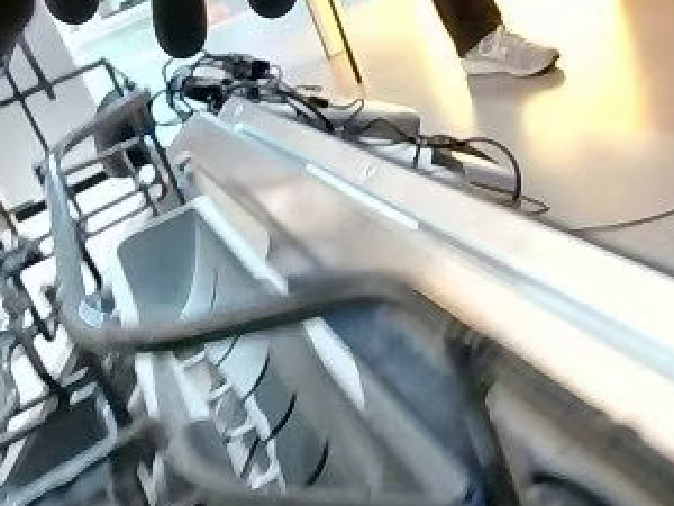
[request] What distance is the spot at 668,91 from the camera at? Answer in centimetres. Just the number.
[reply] 151.5
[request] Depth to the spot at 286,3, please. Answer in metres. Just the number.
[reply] 0.190
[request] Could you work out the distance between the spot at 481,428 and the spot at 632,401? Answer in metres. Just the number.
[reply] 0.037
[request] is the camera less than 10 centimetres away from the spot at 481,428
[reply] No.
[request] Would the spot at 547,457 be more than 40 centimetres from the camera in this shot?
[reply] No.
